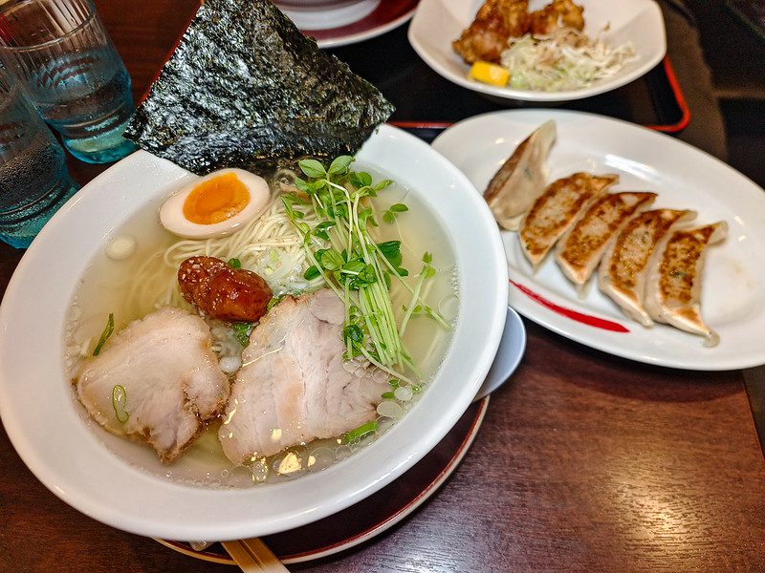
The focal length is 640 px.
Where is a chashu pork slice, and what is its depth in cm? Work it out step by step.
Position in the image: (296, 381)
Opposite edges: (237, 461), (342, 303)
Apparent size = √((342 - 237)² + (461 - 303)²) = 190 px
True size ≈ 7.0 cm
Depth = focal length · true size / apparent size = 640 · 7.0 / 190 = 23.6 cm
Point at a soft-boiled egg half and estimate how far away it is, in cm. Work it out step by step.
Position in the image: (215, 204)
Opposite edges: (162, 222), (268, 186)
Apparent size = √((268 - 162)² + (222 - 186)²) = 112 px
True size ≈ 5.1 cm
Depth = focal length · true size / apparent size = 640 · 5.1 / 112 = 29.1 cm
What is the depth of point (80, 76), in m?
0.324
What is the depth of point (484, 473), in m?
0.252
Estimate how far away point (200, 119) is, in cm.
29.0
